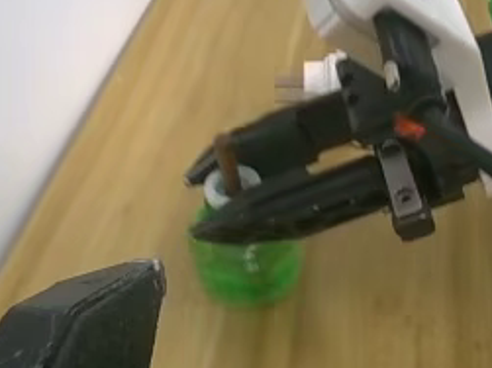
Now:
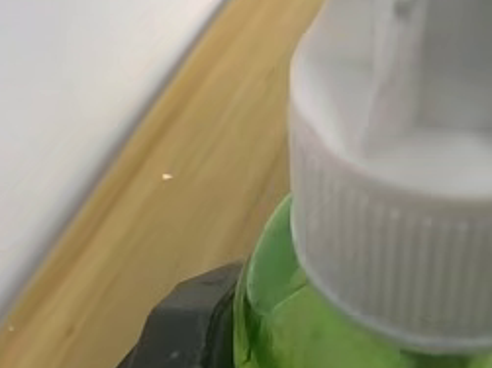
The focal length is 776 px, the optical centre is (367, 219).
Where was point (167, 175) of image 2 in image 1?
hidden
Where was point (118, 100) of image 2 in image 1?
out of view
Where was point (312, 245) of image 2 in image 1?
moved
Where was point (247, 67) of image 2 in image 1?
[105, 203]
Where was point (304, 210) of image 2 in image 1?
moved
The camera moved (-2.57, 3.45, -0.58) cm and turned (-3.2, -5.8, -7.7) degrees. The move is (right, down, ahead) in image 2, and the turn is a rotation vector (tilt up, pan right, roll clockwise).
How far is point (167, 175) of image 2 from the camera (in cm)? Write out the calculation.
Same point in image 1: hidden, so can't triangulate
Estimated depth ~ 34.5 cm
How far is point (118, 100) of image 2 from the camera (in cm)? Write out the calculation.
Same point in image 1: out of view, so can't triangulate
Estimated depth ~ 36.3 cm
